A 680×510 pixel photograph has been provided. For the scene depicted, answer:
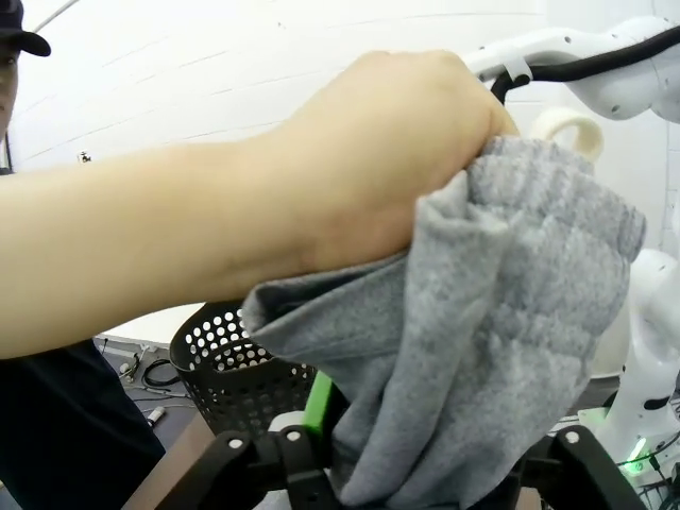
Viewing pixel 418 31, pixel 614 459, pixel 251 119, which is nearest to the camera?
pixel 614 459

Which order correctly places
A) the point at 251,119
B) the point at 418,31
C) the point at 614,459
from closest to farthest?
1. the point at 614,459
2. the point at 418,31
3. the point at 251,119

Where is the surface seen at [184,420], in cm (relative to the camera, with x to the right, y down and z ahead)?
(-83.7, 87.1, 183.9)

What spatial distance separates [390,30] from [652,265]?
4.664 feet

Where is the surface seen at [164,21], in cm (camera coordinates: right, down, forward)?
(-90.9, -123.3, 158.1)

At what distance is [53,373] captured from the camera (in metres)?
0.41

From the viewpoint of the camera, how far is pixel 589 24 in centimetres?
117.0

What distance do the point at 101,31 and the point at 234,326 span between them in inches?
83.61

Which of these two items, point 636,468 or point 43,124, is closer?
point 636,468

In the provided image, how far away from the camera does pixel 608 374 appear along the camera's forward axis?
1594mm

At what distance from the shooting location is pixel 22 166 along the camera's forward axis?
2115mm

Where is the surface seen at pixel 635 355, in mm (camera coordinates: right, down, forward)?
(489, 159, 485)

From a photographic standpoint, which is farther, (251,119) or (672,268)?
(251,119)

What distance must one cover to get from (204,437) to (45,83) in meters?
2.61

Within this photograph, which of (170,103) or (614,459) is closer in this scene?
(614,459)

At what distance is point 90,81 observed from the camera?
177.4 cm

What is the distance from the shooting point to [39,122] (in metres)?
1.95

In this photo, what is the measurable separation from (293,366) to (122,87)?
6.671 ft

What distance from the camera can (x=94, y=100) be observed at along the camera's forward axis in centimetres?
181.8

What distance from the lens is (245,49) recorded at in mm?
1573

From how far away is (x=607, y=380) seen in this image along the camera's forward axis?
1572mm

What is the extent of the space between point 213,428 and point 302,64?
5.039 ft

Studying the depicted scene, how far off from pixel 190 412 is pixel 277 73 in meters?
1.80
